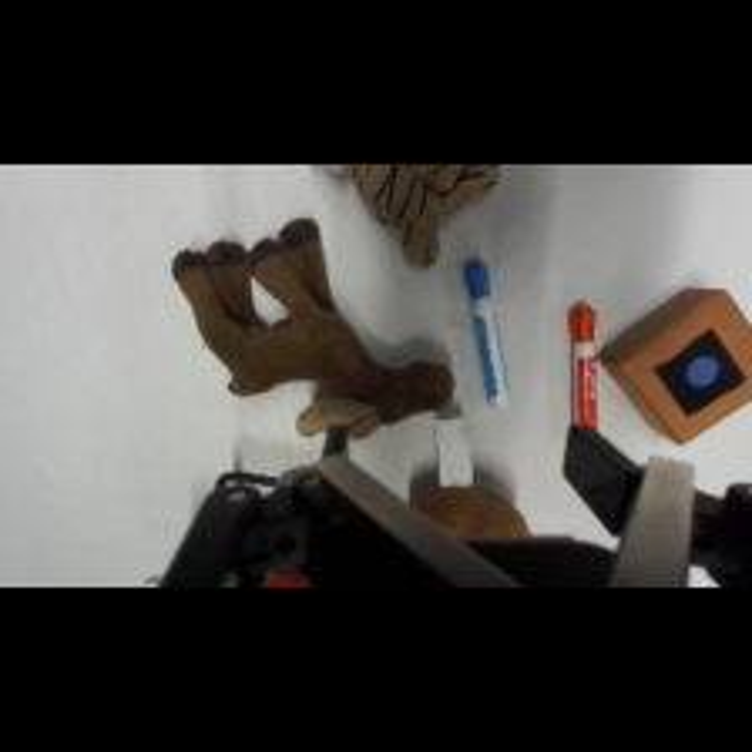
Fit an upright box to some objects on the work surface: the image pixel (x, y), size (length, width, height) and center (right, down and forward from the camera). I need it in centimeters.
- brown plush toy: [357, 394]; [21.5, 13.2, 6.7]; [-6.0, -2.9, 31.9] cm

